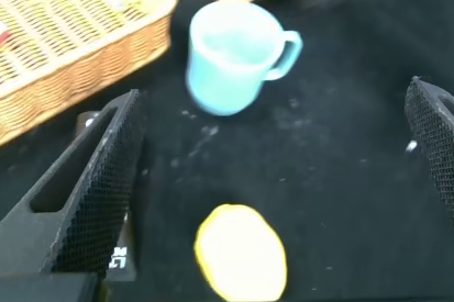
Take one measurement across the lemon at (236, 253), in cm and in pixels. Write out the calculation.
True span ≈ 6.8 cm
Endpoints: (195, 253), (285, 253)
Apparent span = 285 - 195 = 90 px
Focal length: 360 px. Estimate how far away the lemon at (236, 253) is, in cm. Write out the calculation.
Depth = focal length * true span / apparent span = 360 * 6.8 / 90 = 27.2 cm
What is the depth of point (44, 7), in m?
0.377
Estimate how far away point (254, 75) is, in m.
0.312
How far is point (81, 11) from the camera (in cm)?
38.7
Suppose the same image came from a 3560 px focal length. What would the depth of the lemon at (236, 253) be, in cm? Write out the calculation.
Depth = focal length * true span / apparent span = 3560 * 6.8 / 90 = 269.0 cm
